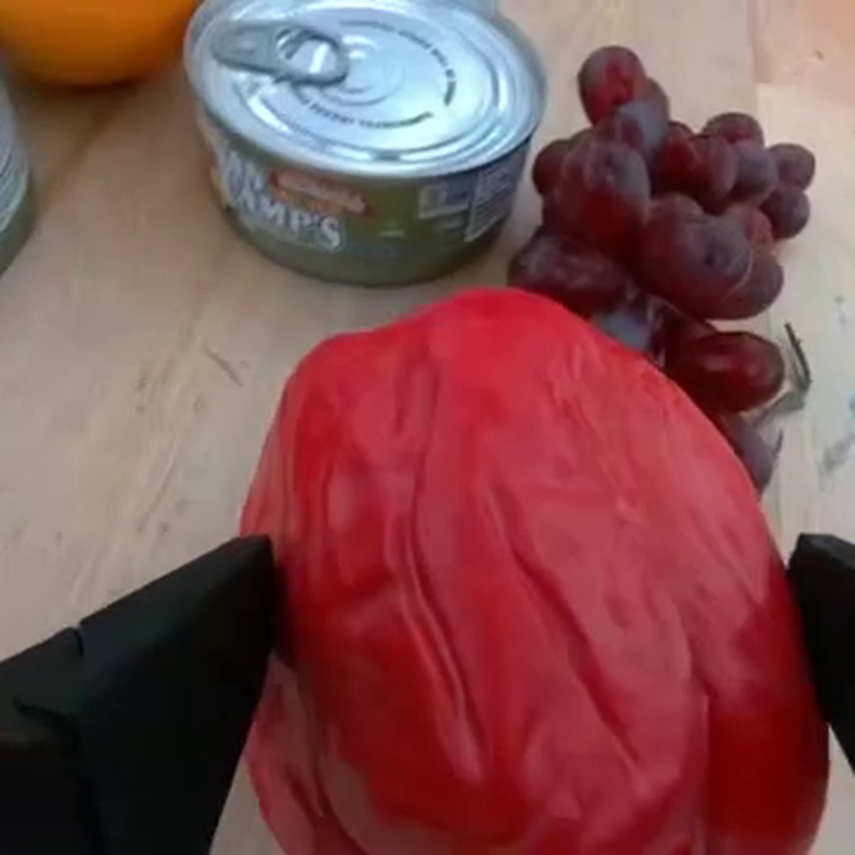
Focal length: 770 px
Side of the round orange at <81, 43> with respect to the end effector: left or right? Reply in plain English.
The lateral correction needed for the round orange at <81, 43> is to the left.
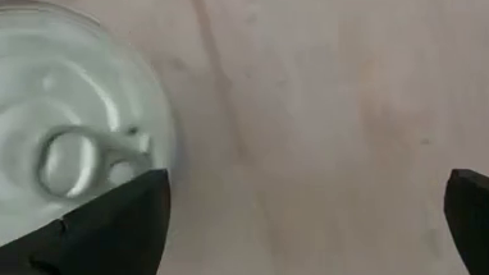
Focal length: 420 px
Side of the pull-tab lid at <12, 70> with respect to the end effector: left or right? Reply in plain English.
The lateral correction needed for the pull-tab lid at <12, 70> is to the left.
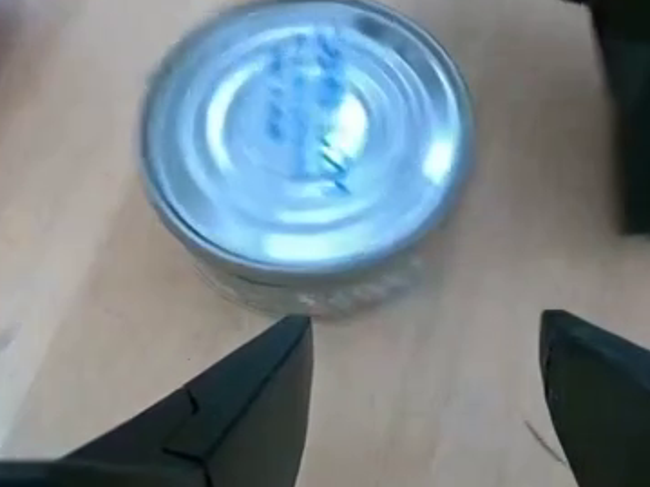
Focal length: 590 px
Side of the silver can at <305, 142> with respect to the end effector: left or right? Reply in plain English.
The lateral correction needed for the silver can at <305, 142> is to the left.
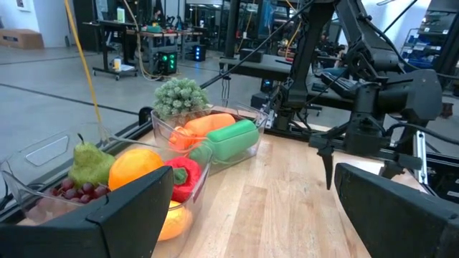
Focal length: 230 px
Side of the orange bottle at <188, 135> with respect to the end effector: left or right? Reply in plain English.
The lateral correction needed for the orange bottle at <188, 135> is to the left.
